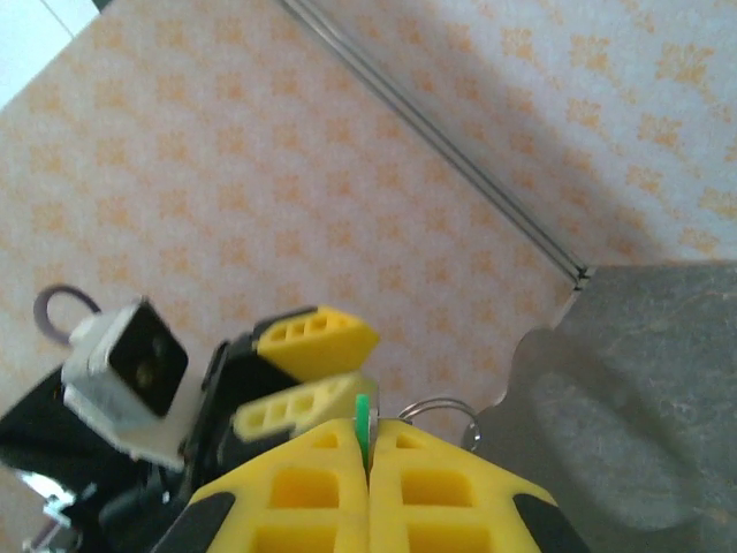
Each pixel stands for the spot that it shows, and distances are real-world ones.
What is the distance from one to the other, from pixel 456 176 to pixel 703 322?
462 mm

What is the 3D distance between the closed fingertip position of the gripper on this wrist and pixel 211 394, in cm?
15.7

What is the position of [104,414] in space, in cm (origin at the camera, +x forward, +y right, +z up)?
(18.6, -11.2, -5.9)

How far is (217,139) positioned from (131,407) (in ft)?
2.174

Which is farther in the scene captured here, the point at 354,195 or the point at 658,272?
the point at 354,195

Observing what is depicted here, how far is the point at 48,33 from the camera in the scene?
216.9 centimetres

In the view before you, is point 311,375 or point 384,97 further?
point 384,97

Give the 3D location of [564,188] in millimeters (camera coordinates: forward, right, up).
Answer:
(733, 313, 138)

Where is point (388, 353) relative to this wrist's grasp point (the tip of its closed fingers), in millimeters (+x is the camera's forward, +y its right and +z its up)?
(741, 28, -113)

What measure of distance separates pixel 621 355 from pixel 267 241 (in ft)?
1.917

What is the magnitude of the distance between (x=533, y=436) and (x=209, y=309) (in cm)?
55.7

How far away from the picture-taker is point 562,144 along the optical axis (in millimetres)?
653

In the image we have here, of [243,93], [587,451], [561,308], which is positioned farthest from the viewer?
[561,308]

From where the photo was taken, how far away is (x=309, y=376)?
24.6 centimetres

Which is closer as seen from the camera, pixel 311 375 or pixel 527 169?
pixel 311 375

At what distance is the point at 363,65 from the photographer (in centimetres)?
79.5

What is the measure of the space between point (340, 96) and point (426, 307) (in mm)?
416

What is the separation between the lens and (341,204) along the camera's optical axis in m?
0.811

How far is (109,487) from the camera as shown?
9.92 inches

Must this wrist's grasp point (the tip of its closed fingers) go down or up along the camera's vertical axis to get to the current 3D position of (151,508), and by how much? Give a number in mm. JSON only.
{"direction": "down", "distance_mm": 92}

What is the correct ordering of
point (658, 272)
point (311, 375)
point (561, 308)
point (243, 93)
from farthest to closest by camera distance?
point (561, 308) > point (243, 93) > point (658, 272) > point (311, 375)

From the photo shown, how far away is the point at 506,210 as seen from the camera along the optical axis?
2.842ft

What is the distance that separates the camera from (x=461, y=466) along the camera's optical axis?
71 millimetres

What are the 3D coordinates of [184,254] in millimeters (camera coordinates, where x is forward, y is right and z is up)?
(750, -315, 31)

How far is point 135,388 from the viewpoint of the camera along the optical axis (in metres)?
0.182

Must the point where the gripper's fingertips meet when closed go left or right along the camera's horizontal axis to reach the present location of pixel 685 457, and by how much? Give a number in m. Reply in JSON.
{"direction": "right", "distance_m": 0.332}

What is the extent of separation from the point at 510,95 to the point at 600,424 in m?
0.469
